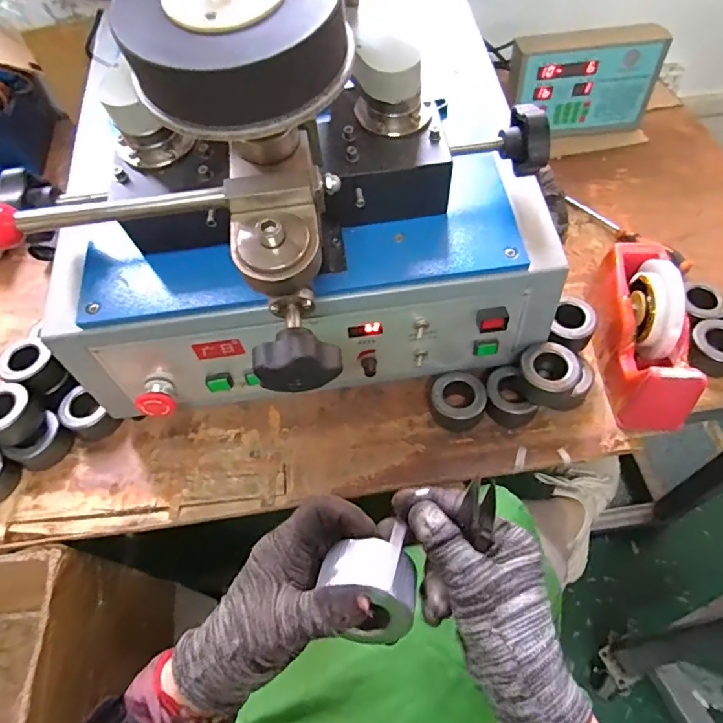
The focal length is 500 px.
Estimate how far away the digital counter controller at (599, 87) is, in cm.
82.4
